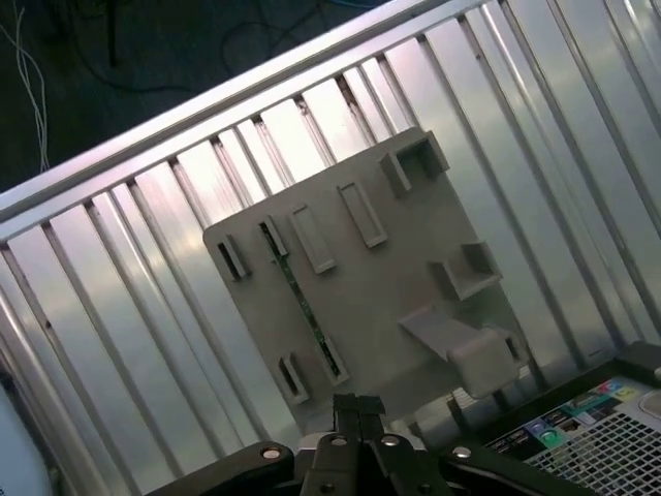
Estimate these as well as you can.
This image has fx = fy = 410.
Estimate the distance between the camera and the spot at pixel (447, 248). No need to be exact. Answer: around 345 millimetres
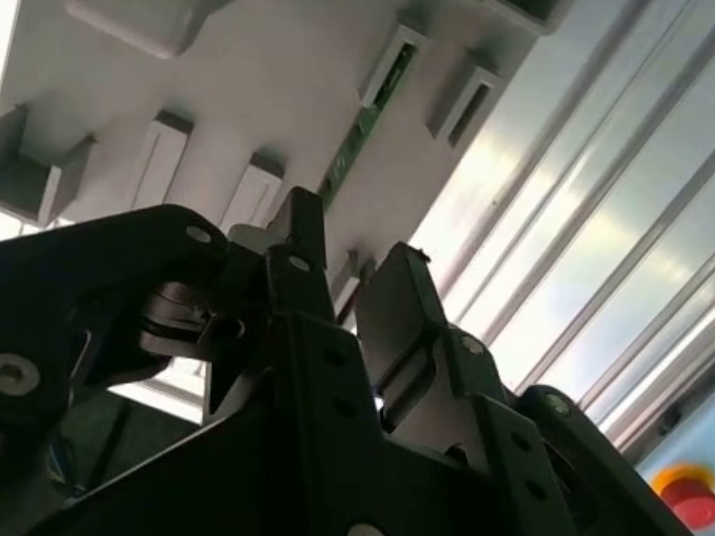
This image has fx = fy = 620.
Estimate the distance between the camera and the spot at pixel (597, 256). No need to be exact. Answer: around 333 millimetres
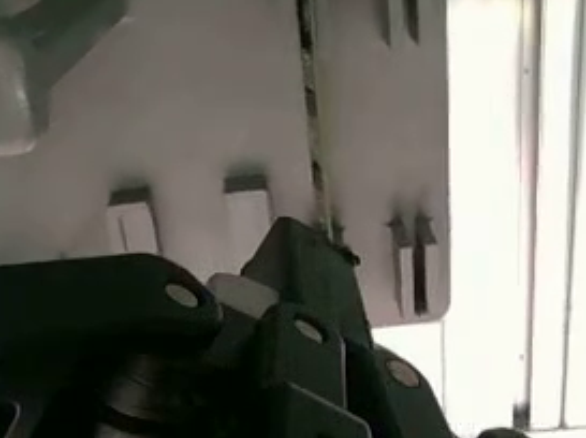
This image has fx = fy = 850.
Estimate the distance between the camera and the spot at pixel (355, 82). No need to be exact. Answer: around 332 millimetres
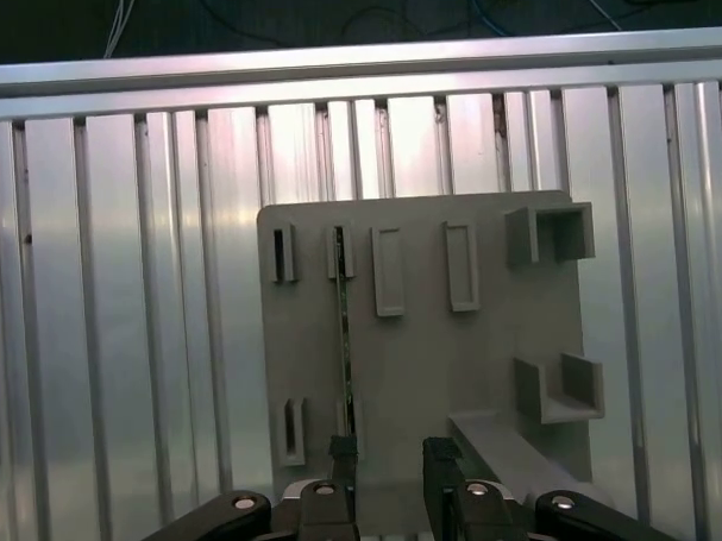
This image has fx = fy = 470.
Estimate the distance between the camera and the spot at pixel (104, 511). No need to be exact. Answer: around 304 millimetres
